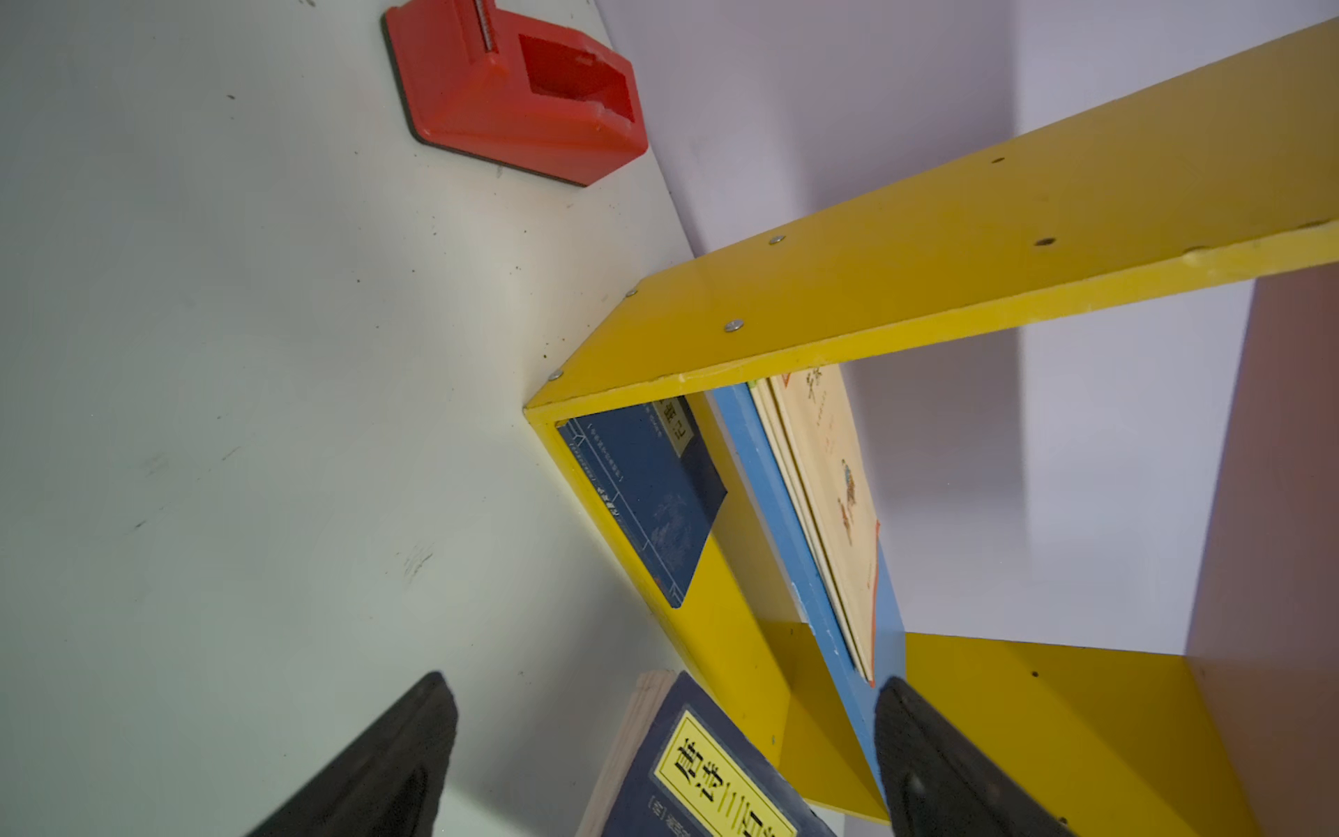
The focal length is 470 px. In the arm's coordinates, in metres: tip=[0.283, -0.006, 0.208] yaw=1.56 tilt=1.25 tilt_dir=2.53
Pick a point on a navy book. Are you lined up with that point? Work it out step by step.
Navy book: pixel (685, 780)
Going straight down, the gripper lands at: (256, 677)
Gap right in the picture ~ 0.141 m
Gap up in the picture ~ -0.043 m
Picture right, in the arm's axes = (cos(yaw), sin(yaw)) = (cos(1.56), sin(1.56)) = (0.011, 1.000)
Picture up, in the arm's axes = (-sin(yaw), cos(yaw)) = (-1.000, 0.011)
Move = gap right * picture right + gap up * picture up = 0.141 * (0.011, 1.000) + (-0.043) * (-1.000, 0.011) = (0.045, 0.141) m
New position = tip + move = (0.283, -0.006) + (0.045, 0.141) = (0.328, 0.135) m
Distance to move = sqrt(0.045**2 + 0.141**2) = 0.148 m
Lined up (within 0.02 m)? 0.148 >= 0.02, so no
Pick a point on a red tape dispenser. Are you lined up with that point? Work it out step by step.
Red tape dispenser: pixel (518, 94)
Going straight down, the gripper lands at: (256, 677)
Gap right in the picture ~ 0.003 m
Gap up in the picture ~ 0.260 m
Picture right, in the arm's axes = (cos(yaw), sin(yaw)) = (cos(1.56), sin(1.56)) = (0.011, 1.000)
Picture up, in the arm's axes = (-sin(yaw), cos(yaw)) = (-1.000, 0.011)
Move = gap right * picture right + gap up * picture up = 0.003 * (0.011, 1.000) + 0.260 * (-1.000, 0.011) = (-0.260, 0.006) m
New position = tip + move = (0.283, -0.006) + (-0.260, 0.006) = (0.023, 0.000) m
Distance to move = sqrt((-0.260)**2 + 0.006**2) = 0.260 m
Lined up (within 0.02 m)? 0.260 >= 0.02, so no
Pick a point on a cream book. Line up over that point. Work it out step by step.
Cream book: pixel (788, 393)
Going straight down, the gripper lands at: (256, 677)
Gap right in the picture ~ 0.141 m
Gap up in the picture ~ 0.131 m
Picture right, in the arm's axes = (cos(yaw), sin(yaw)) = (cos(1.56), sin(1.56)) = (0.011, 1.000)
Picture up, in the arm's axes = (-sin(yaw), cos(yaw)) = (-1.000, 0.011)
Move = gap right * picture right + gap up * picture up = 0.141 * (0.011, 1.000) + 0.131 * (-1.000, 0.011) = (-0.129, 0.142) m
New position = tip + move = (0.283, -0.006) + (-0.129, 0.142) = (0.154, 0.136) m
Distance to move = sqrt((-0.129)**2 + 0.142**2) = 0.192 m
Lined up before the move (within 0.02 m)? 0.192 >= 0.02, so no
